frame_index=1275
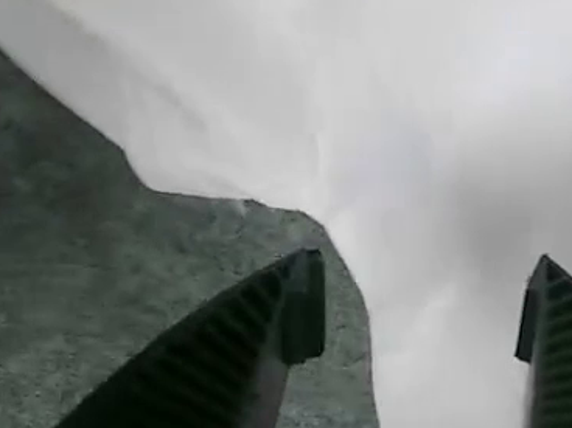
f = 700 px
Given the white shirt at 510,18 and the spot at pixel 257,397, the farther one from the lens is the white shirt at 510,18.
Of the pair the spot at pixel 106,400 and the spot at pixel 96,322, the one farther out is the spot at pixel 96,322.
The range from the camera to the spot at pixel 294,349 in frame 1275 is 4.8 inches.
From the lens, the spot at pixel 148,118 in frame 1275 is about 7.1 inches away.
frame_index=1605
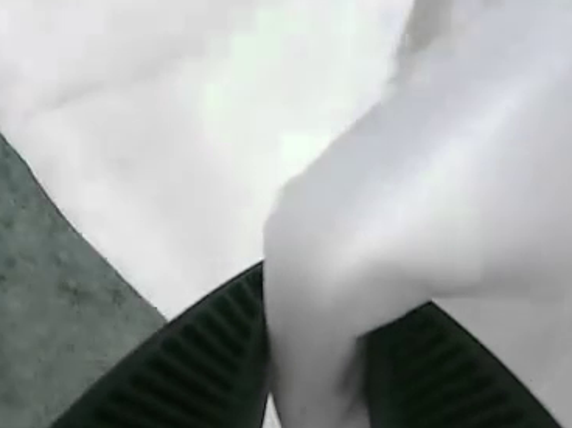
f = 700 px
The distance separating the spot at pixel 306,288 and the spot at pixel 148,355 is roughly 1.3 inches.
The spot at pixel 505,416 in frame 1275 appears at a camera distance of 8.4 inches.
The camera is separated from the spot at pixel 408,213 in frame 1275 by 7.3 inches.
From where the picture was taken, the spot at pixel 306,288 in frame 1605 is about 4.9 inches away.
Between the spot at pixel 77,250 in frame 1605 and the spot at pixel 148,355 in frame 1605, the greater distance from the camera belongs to the spot at pixel 77,250 in frame 1605.
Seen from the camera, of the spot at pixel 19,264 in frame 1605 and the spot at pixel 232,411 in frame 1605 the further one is the spot at pixel 19,264 in frame 1605.
